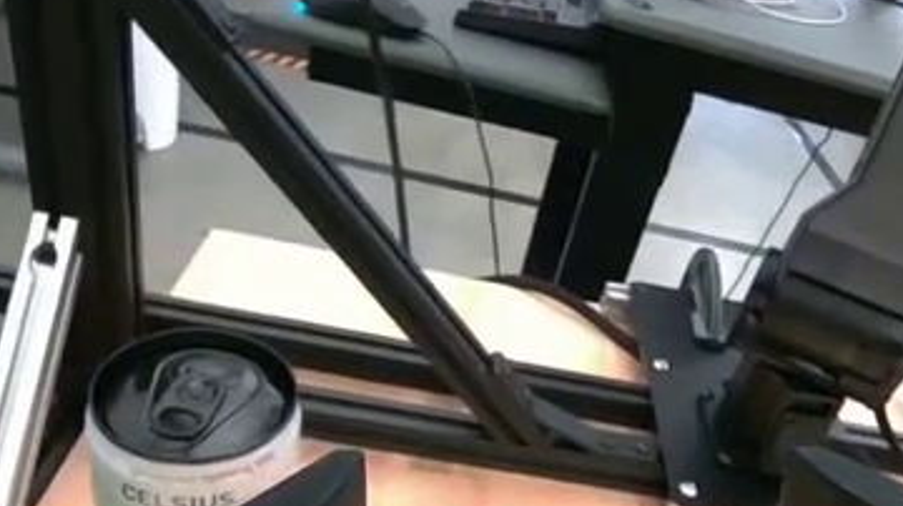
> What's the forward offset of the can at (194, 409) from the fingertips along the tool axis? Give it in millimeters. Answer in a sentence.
The approach depth from the fingertips to the can at (194, 409) is about 104 millimeters.
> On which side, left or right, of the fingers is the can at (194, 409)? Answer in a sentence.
To center on the can at (194, 409), the arm must translate left.
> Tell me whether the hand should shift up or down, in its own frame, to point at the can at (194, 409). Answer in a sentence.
For pointing at the can at (194, 409), the required vertical shift in the gripper frame is down.
